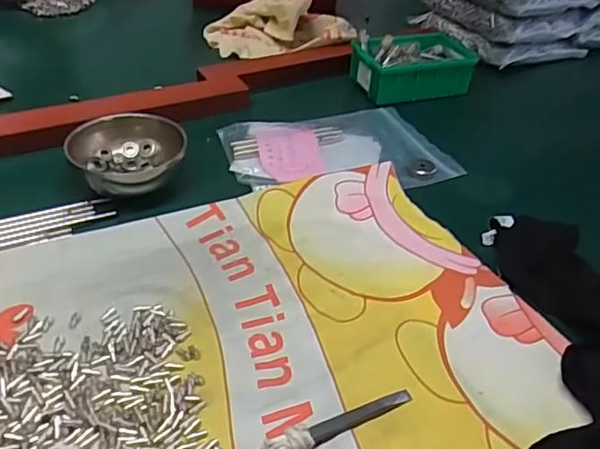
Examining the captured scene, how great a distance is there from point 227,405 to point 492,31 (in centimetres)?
63.4

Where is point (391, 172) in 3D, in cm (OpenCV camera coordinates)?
(9.2, -5.2, 56.5)

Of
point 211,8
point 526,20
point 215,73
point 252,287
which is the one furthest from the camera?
point 211,8

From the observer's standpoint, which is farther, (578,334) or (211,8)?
(211,8)

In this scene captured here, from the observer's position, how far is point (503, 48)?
76.6cm

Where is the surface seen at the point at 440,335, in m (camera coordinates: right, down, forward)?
(0.105, 0.084, 0.427)

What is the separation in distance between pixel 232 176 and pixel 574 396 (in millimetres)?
352

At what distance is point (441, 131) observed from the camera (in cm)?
68.8

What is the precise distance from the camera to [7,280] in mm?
438

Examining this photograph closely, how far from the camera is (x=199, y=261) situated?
0.476 meters

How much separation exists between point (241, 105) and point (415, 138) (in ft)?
0.679

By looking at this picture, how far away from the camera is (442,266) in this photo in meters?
0.482

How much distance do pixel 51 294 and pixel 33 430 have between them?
119 mm

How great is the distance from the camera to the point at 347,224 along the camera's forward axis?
523 mm

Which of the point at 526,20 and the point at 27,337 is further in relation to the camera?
the point at 526,20

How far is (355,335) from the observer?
0.420 metres

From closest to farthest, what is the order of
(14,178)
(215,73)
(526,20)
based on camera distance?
(14,178), (215,73), (526,20)

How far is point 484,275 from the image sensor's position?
0.476 m

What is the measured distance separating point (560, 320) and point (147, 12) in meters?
0.822

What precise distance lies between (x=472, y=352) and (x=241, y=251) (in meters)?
0.204

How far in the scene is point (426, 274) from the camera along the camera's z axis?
0.475 metres

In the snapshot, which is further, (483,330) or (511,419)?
(483,330)

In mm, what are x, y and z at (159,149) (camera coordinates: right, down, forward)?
(-140, -75, 565)
